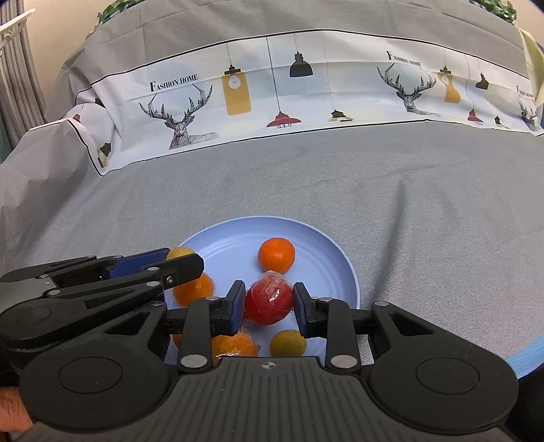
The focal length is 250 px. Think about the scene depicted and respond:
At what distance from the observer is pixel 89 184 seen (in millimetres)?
472

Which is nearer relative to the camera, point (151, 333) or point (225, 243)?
point (151, 333)

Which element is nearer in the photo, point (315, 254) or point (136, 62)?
point (315, 254)

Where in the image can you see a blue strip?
(530,354)

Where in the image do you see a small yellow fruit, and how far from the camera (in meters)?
(287, 342), 0.181 meters

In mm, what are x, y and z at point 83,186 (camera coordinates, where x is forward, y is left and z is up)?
(452, 417, 93)

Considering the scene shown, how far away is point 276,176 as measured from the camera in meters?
0.40

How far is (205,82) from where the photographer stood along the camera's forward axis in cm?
55.4

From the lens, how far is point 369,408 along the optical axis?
0.04 m

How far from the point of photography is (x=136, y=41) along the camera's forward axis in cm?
47.3

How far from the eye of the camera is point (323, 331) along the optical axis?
9.3 centimetres

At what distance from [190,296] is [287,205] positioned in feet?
0.60

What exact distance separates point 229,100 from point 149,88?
21.9 cm

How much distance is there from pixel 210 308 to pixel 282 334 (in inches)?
4.32

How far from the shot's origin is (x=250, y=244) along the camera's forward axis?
28.9 centimetres

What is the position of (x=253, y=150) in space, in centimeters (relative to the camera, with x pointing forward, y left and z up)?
(48.2, 3.1, 15.0)

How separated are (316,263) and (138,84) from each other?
0.62 m

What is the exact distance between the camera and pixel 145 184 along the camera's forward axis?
0.44m

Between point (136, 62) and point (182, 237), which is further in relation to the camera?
point (136, 62)
